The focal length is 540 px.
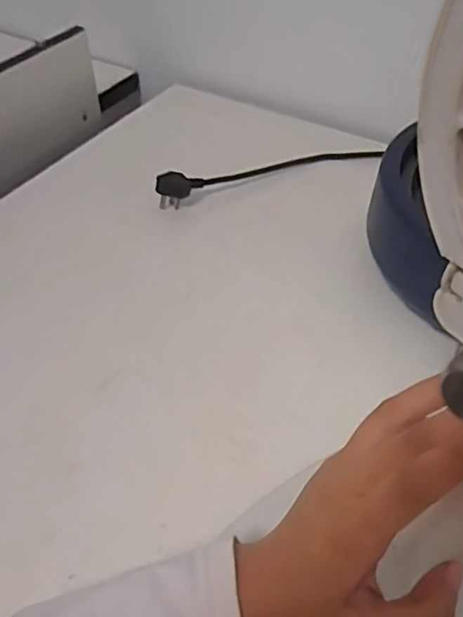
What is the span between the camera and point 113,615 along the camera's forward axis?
241 millimetres

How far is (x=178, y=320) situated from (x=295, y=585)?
309mm

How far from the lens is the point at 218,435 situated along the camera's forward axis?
40.0cm

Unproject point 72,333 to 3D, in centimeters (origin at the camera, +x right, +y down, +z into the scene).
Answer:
(-14.1, 2.5, 49.5)

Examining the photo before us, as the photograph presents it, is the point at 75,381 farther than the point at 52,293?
No

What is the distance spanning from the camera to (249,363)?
45.2cm

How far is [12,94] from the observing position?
0.68 metres

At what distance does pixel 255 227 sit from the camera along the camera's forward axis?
57.1 centimetres

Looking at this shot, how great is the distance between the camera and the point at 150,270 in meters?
0.54

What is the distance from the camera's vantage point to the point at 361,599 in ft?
0.67

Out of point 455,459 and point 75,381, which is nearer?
point 455,459

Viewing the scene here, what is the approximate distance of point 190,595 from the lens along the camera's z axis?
24.0cm

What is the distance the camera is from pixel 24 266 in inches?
21.43

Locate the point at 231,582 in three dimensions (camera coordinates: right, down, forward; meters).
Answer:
(0.000, 0.130, 0.239)

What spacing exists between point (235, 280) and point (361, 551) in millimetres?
353

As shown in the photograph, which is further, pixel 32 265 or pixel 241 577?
pixel 32 265

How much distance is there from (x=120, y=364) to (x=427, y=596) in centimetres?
32.3

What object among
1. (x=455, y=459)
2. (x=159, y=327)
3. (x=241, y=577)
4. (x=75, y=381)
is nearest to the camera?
(x=455, y=459)

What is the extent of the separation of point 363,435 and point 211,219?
1.287ft

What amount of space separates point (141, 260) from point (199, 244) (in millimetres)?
59

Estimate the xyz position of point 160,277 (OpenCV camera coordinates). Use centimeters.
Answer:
(-6.7, -2.5, 53.4)

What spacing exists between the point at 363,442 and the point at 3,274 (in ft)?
1.39

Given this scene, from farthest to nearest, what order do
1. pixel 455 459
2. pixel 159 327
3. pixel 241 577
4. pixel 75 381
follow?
1. pixel 159 327
2. pixel 75 381
3. pixel 241 577
4. pixel 455 459
